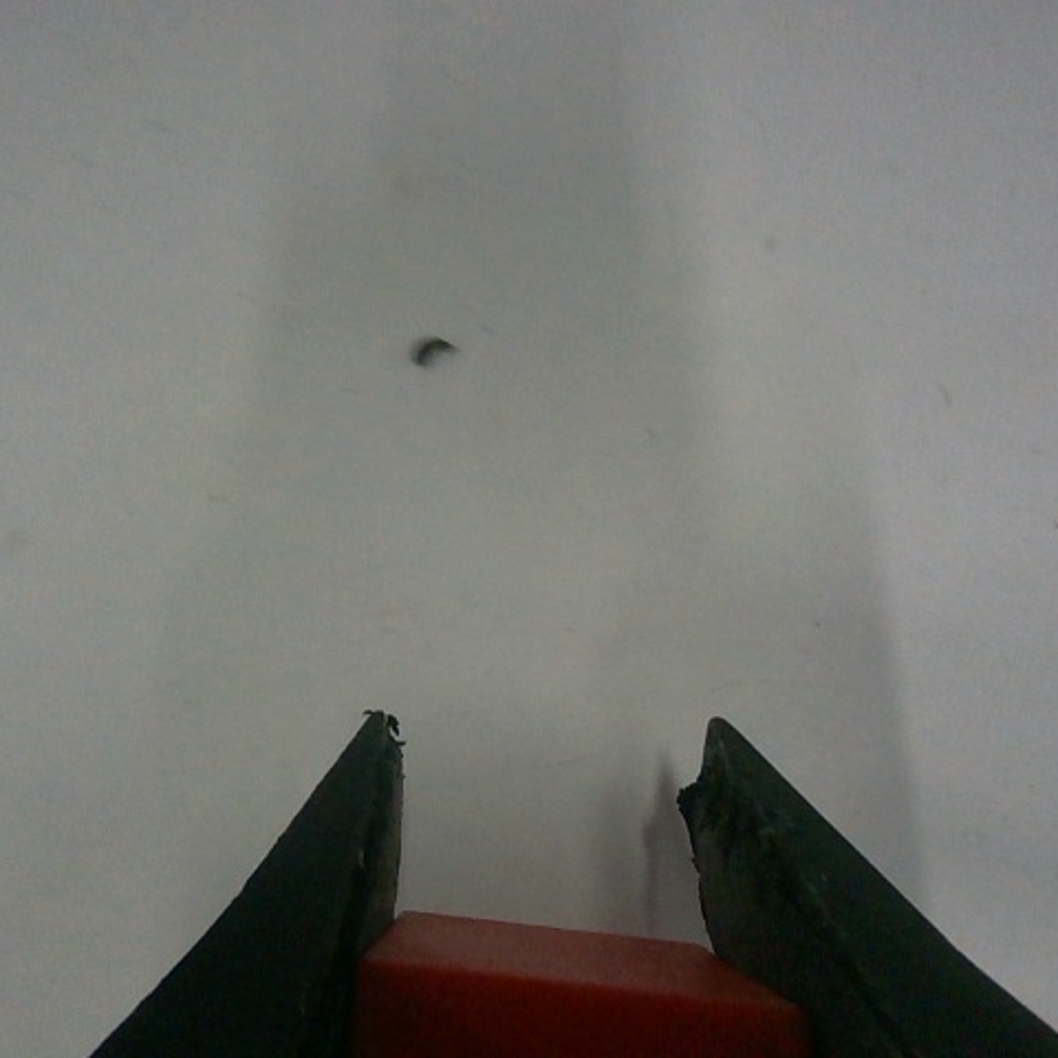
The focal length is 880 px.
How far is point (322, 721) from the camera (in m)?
0.12
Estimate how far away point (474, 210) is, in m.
0.15
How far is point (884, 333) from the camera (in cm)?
13.6
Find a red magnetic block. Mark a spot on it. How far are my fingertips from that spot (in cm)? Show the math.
Where the fingertips would meet: at (541, 748), depth ≈ 10.1 cm
Red magnetic block: at (452, 986), depth ≈ 6.9 cm
Ahead = object depth - fingertip depth = 6.9 - 10.1 = -3.2 cm
Right of the fingertips ≈ -1.0 cm
Down from the fingertips ≈ 1.2 cm
Total distance = √(ahead² + right² + down²) = √((-3.2)² + (-1.0)² + 1.2²) = 3.6 cm
